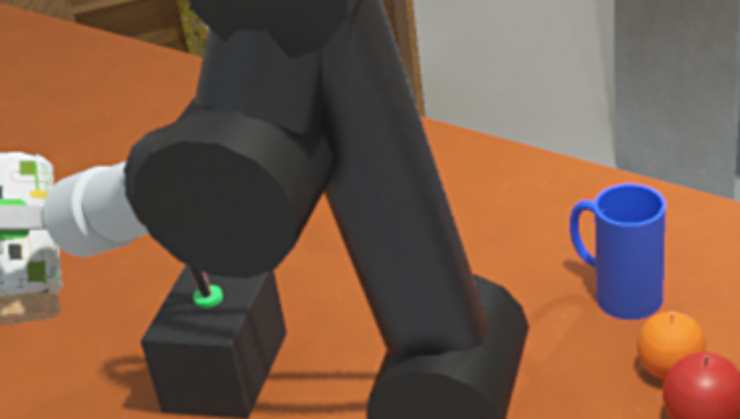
What depth does the camera see the jar at pixel (8, 267) at?
a: 53 centimetres
b: 87 centimetres
c: 142 centimetres
d: 33 centimetres
=> b
Which sits closer to the camera, pixel (163, 277) or the mug at pixel (625, 249), in this frame?
a: pixel (163, 277)
b: the mug at pixel (625, 249)
=> b
how far is the mug at pixel (625, 249) from the jar at pixel (8, 267) in real life
a: 203 centimetres
b: 27 centimetres
c: 52 centimetres
d: 103 centimetres
=> c
What's the length of the vector from pixel (163, 277) to pixel (693, 336)?
a: 17 centimetres
b: 99 centimetres
c: 55 centimetres
d: 31 centimetres
=> c
From the camera, how far is pixel (612, 280)?
a: 226 centimetres
b: 928 centimetres
c: 458 centimetres
d: 112 centimetres
=> d
